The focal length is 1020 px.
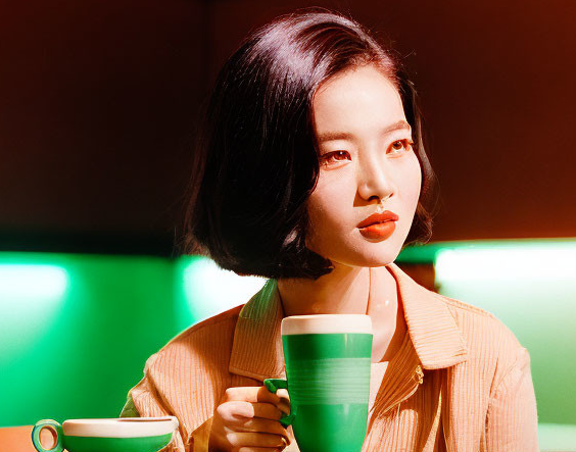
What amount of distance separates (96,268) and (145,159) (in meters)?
0.40

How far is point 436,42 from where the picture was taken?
126 inches

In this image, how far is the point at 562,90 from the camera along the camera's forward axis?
3.03 metres

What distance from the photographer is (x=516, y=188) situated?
10.1 ft

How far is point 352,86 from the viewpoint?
1.26 metres

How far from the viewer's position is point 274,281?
4.70 ft

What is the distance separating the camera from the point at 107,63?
3.38 m

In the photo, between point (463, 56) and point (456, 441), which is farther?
point (463, 56)

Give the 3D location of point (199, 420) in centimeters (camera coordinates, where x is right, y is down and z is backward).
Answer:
(-11, 25, -132)

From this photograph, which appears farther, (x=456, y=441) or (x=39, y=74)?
(x=39, y=74)

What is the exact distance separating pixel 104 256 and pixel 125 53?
69 centimetres

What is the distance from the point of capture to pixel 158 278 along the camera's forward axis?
3599mm

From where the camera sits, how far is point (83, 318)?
338cm

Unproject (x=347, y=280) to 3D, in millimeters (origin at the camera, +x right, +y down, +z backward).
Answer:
(78, 70, -1343)

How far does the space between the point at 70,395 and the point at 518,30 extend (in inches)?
72.1

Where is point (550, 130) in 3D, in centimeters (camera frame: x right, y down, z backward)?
(78, -29, -304)

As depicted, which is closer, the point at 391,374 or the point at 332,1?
the point at 391,374

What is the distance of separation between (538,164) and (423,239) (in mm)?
1621

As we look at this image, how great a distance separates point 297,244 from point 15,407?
2.18m

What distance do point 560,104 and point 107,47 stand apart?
1.47 meters

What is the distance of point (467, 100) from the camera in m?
3.16
